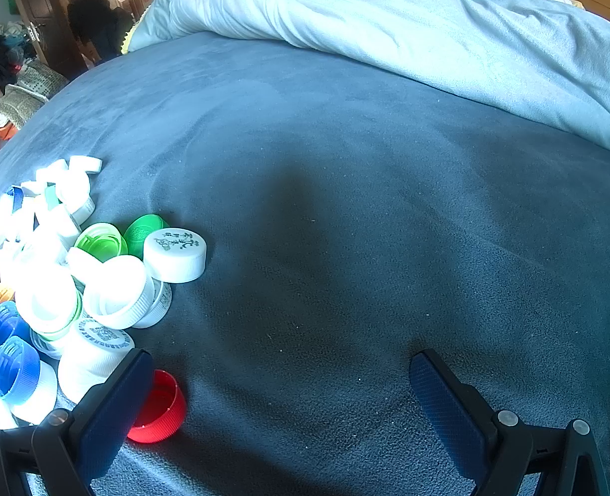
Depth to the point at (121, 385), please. 7.6 cm
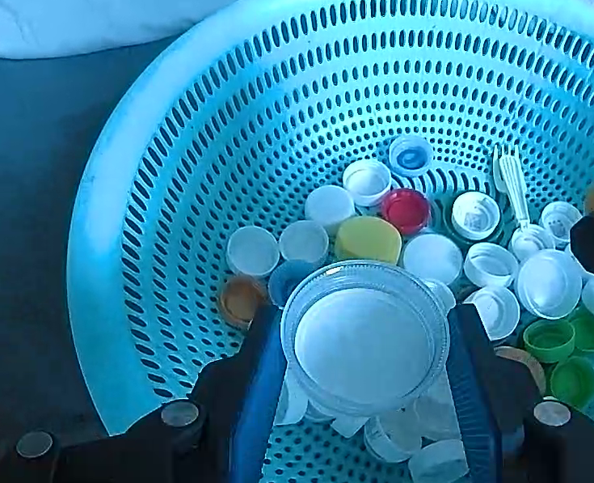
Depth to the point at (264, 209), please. 33.2 cm
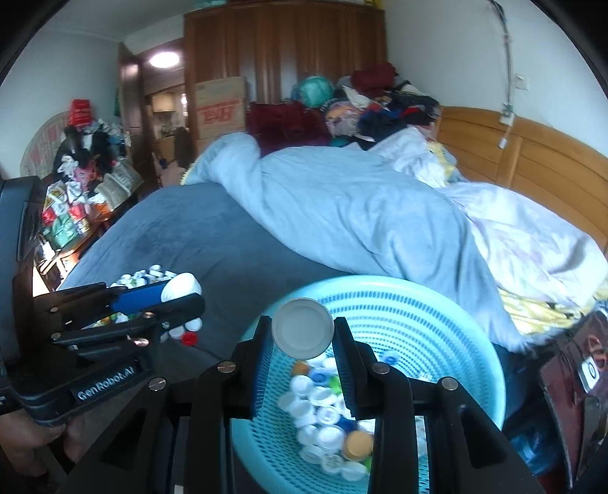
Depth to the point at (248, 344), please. 9.2 cm
